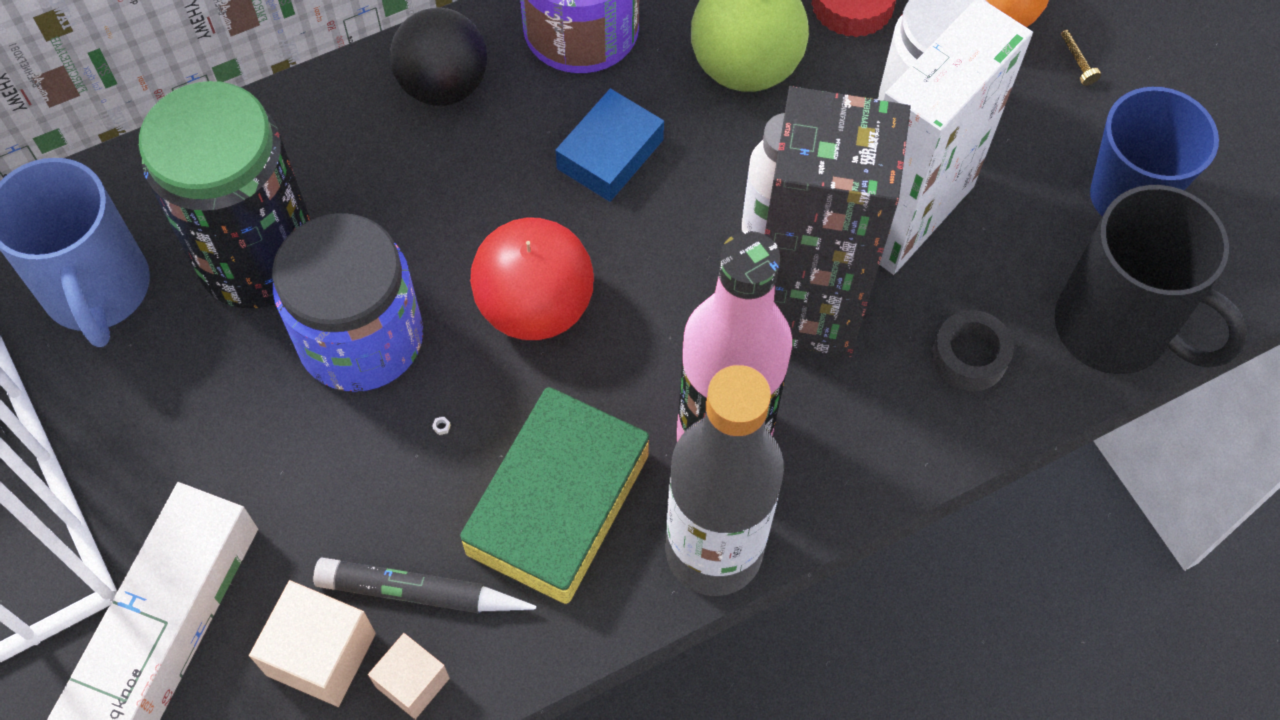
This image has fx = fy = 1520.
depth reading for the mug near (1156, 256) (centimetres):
98
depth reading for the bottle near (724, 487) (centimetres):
78
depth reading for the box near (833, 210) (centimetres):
84
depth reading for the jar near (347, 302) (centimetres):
90
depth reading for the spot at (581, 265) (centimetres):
95
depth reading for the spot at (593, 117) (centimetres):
104
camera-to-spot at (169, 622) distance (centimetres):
87
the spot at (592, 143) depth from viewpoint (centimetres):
104
